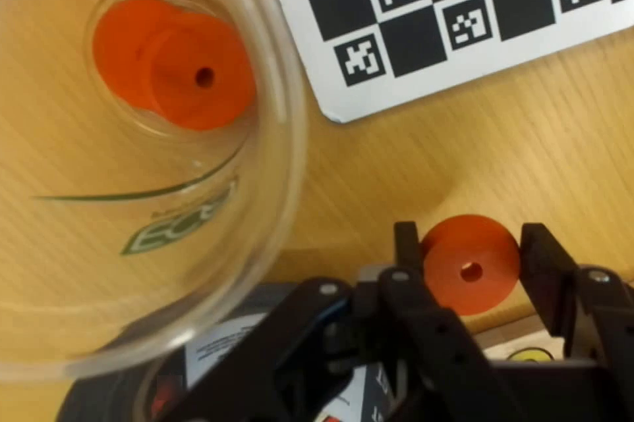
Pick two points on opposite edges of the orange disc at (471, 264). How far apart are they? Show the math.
Physical span ≈ 3.5 cm
Edge pixels: (468, 215), (475, 313)
Apparent span = sqrt((475 - 468)^2 + (313 - 215)^2) = 98 px
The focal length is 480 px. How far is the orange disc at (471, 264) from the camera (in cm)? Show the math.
Depth = focal length * physical span / apparent span = 480 * 3.5 / 98 = 17.1 cm
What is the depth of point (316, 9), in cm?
16.7
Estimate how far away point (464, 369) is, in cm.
8.5
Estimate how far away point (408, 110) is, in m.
0.191
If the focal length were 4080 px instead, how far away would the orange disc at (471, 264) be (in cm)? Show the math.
Depth = focal length * physical span / apparent span = 4080 * 3.5 / 98 = 145.7 cm
